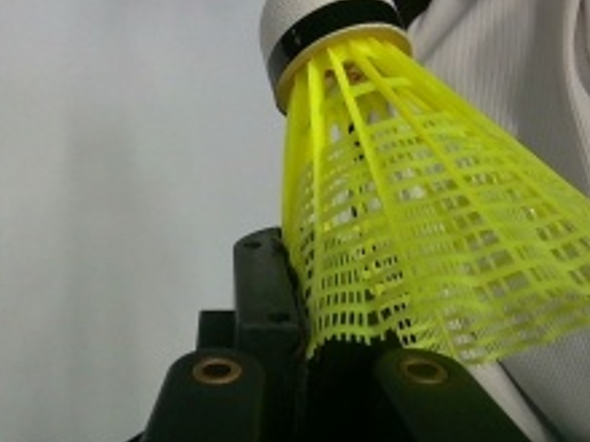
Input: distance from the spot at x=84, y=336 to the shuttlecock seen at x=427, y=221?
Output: 192mm.
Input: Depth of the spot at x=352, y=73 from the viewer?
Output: 99mm.
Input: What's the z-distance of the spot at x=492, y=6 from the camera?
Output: 355mm.
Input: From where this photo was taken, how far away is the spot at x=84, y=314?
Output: 241mm.
